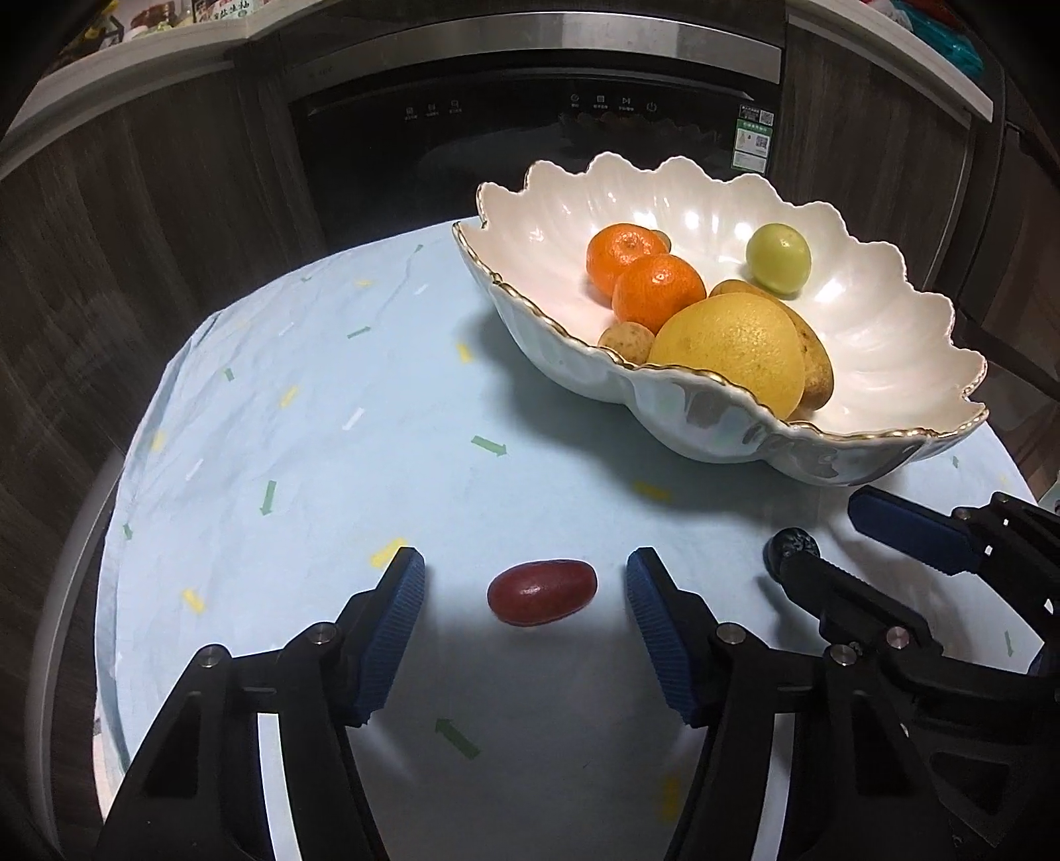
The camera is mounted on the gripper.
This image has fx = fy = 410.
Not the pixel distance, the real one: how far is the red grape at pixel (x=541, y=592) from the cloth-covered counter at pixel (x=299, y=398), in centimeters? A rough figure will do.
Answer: 16
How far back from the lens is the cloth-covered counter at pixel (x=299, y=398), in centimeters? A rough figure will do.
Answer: 19
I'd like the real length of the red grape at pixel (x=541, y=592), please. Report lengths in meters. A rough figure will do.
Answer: 0.03
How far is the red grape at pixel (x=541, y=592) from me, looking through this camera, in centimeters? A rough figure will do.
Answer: 11
